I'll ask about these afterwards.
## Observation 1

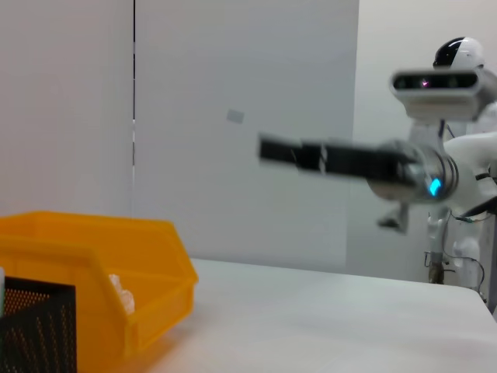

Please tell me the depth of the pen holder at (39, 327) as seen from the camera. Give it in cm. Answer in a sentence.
The camera's distance to the pen holder at (39, 327) comes out to 29.3 centimeters.
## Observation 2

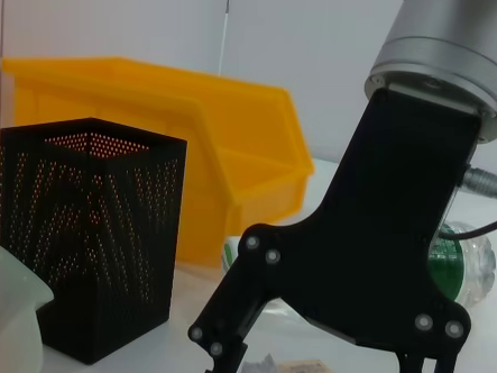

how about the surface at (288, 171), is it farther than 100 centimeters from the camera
no
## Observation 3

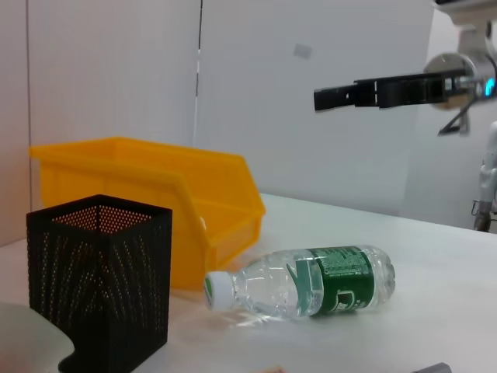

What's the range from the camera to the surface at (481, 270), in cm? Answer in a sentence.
The camera is separated from the surface at (481, 270) by 59.1 centimeters.
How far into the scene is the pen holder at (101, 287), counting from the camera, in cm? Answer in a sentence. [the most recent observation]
Along the camera's viewing axis, the pen holder at (101, 287) is 30.5 centimeters out.
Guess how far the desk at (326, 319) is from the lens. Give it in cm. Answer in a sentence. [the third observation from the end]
The distance from the camera to the desk at (326, 319) is 58.5 centimeters.
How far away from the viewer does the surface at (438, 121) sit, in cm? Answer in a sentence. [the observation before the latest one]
Measured from the camera, the surface at (438, 121) is 21.8 centimeters away.
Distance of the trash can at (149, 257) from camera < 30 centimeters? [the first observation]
no
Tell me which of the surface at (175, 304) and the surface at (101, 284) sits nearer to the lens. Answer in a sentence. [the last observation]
Of the surface at (175, 304) and the surface at (101, 284), the one in front from the camera's view is the surface at (101, 284).
